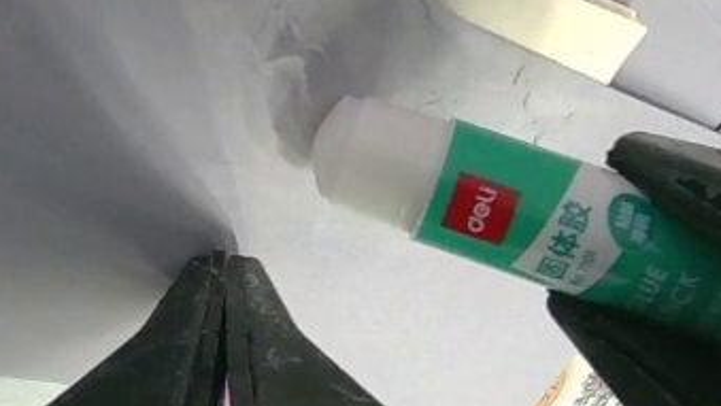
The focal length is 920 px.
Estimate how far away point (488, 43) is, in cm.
15.5
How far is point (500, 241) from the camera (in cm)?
12.7
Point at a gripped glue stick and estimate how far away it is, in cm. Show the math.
Location: (539, 215)
Edge pixels: (569, 292), (611, 172)
Apparent span = √((611 − 569)² + (292 − 172)²) = 127 px
True span ≈ 1.8 cm
Depth = focal length × true span / apparent span = 920 × 1.8 / 127 = 13.0 cm
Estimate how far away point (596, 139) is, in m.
0.185
